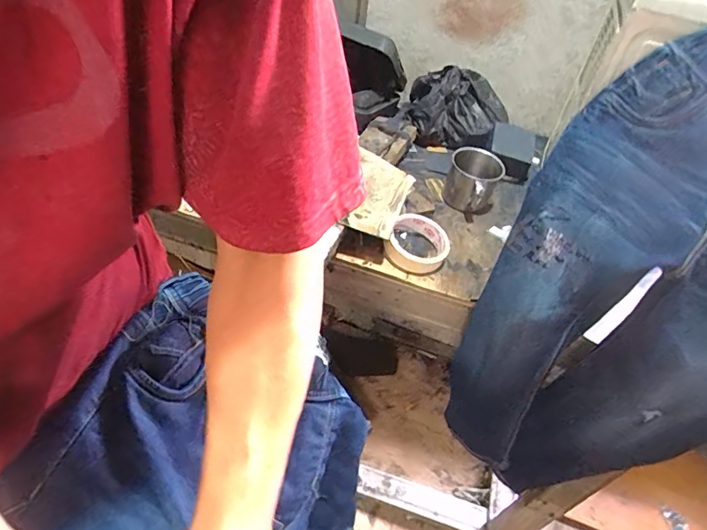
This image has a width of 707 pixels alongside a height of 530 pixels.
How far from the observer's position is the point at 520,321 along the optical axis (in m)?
0.54

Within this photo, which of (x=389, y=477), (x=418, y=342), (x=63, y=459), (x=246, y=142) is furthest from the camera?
(x=418, y=342)

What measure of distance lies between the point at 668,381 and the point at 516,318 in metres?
0.18

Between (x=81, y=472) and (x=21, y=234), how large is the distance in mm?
219

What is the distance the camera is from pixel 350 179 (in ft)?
0.98

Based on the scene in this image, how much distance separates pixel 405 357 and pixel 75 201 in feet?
4.36

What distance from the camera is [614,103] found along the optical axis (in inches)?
20.96

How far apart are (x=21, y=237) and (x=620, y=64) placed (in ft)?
2.04

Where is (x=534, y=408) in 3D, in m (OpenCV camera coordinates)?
(0.262, 0.209, 0.662)

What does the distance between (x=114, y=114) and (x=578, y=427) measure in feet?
2.12

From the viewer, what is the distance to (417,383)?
1.45 metres

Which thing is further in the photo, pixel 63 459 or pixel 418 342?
pixel 418 342

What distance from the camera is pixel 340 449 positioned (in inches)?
17.08

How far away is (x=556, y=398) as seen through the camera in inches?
25.13

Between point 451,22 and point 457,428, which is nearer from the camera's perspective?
point 457,428

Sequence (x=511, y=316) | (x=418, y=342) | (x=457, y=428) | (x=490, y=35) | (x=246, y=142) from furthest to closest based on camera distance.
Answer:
(x=418, y=342) > (x=490, y=35) > (x=457, y=428) > (x=511, y=316) > (x=246, y=142)

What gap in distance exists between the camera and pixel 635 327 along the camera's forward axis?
1.722ft

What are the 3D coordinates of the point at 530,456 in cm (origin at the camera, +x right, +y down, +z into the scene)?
(27.2, 29.5, 70.2)

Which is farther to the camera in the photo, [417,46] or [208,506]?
[417,46]

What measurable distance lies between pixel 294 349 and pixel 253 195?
0.358ft

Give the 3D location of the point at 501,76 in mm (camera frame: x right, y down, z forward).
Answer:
(323, -413, 992)

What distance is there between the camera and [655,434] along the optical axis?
1.820 ft

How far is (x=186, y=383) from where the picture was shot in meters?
0.41
